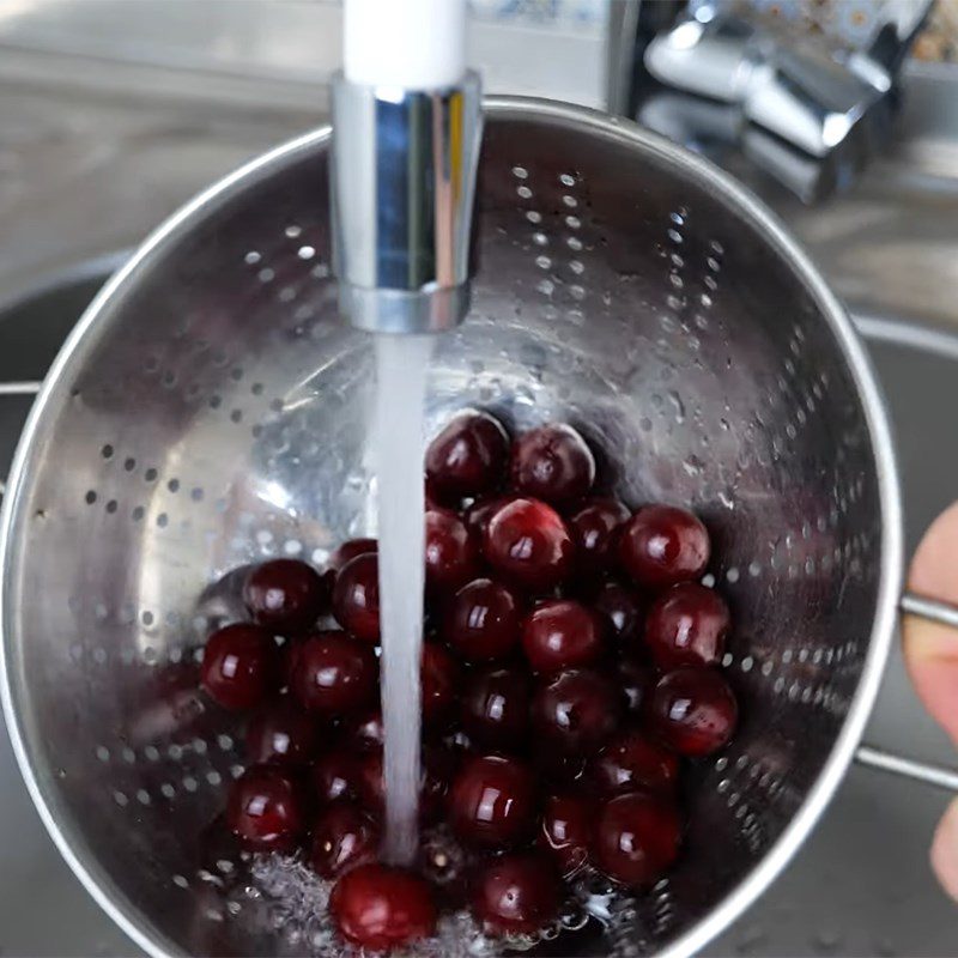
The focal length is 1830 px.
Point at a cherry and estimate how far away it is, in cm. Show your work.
Position in the image: (382, 907)
Edge pixels: (329, 899), (435, 914)
Span in the image = √((435 − 329)² + (914 − 899)²) = 107 px
Actual span ≈ 2.3 cm
Distance from the camera = focal length × actual span ÷ span in the image = 1830 × 2.3 ÷ 107 = 39.3 cm
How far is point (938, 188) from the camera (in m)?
0.539
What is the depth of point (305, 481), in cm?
47.2
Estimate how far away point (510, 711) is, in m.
0.434
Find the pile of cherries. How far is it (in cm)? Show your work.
Position in the image: (499, 693)
Edge pixels: (246, 847), (705, 531)
Span in the image = √((705 − 246)² + (847 − 531)²) = 557 px
Actual span ≈ 13.3 cm
Distance from the camera = focal length × actual span ÷ span in the image = 1830 × 13.3 ÷ 557 = 43.7 cm
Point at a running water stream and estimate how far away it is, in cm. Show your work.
Position in the image: (402, 573)
Edge pixels: (402, 335), (402, 863)
Span in the image = 863 − 335 = 528 px
Actual span ≈ 11.1 cm
Distance from the camera = focal length × actual span ÷ span in the image = 1830 × 11.1 ÷ 528 = 38.5 cm
